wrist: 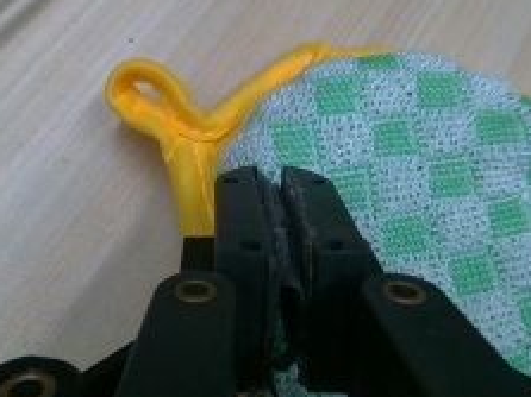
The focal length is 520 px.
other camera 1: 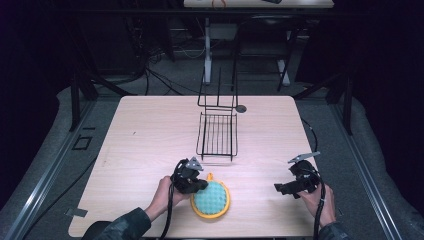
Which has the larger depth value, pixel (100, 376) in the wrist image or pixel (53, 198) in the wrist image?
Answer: Pixel (53, 198) in the wrist image, it's more distant.
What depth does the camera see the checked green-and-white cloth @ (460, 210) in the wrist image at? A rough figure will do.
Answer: I'd estimate 12 cm.
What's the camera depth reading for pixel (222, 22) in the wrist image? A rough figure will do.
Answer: I'd estimate 15 cm.
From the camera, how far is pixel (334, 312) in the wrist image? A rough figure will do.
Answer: Maybe 8 cm.
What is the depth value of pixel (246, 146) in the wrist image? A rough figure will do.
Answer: Approximately 12 cm.
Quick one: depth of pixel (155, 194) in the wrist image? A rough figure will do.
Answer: 13 cm from the camera.
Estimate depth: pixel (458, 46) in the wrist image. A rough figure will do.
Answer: About 17 cm.
